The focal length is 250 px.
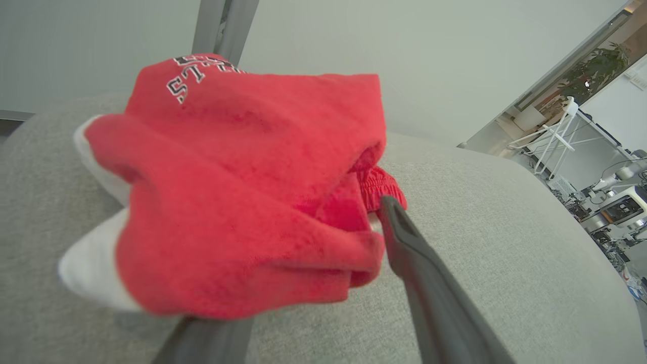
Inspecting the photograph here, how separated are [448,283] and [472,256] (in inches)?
8.30

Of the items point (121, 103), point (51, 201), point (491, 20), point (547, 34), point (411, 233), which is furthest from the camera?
point (547, 34)

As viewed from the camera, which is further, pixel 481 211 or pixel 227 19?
pixel 227 19

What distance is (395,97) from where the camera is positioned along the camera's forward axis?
2.184 feet

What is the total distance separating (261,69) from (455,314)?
0.514m

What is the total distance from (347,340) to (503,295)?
17.6 centimetres

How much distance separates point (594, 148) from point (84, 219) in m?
3.680

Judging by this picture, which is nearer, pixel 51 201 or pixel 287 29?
pixel 51 201

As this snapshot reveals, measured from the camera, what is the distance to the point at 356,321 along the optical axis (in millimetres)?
138

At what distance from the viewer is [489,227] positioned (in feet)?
0.971

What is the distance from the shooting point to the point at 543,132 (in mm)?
2621

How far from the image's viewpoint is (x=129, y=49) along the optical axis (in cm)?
37.4

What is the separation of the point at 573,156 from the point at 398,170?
3422 millimetres

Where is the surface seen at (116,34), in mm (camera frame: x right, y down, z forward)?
(-309, -219, 352)

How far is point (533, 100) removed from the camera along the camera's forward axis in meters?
3.277

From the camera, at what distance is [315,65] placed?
1.685 feet

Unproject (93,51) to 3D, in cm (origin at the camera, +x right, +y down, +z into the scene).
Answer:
(-35.0, -19.8, 35.6)

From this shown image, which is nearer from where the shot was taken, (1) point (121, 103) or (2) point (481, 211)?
(1) point (121, 103)

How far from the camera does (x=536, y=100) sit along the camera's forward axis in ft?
10.678

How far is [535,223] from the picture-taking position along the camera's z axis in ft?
1.301

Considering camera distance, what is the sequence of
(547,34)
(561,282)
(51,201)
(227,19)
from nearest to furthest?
(51,201) → (561,282) → (227,19) → (547,34)

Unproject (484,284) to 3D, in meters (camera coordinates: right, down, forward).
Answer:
(0.144, 0.092, 0.217)

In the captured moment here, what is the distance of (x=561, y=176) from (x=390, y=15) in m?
3.199
